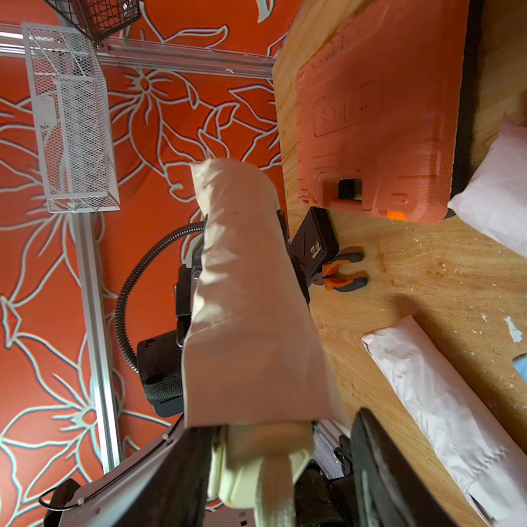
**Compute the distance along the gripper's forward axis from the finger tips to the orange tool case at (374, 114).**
~26.3 cm

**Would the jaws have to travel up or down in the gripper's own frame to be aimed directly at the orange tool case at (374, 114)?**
up

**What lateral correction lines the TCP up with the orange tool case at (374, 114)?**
8.8 cm right

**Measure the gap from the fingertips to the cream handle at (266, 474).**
~1.6 cm

